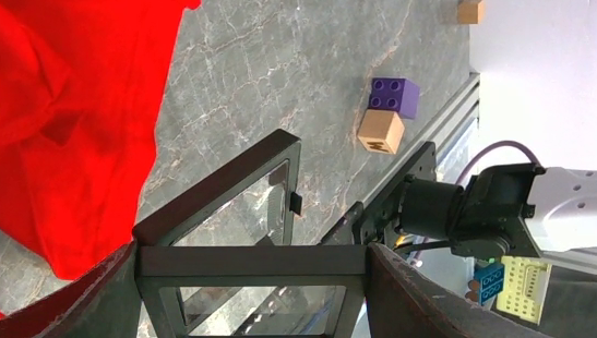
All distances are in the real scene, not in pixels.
From pixel (493, 189) to pixel (264, 293) it is 35.0 cm.
Depth-wise, of pixel (462, 11) and pixel (224, 210), the nearer is pixel (224, 210).
The picture puts pixel (135, 130) at a depth of 23.7 cm.
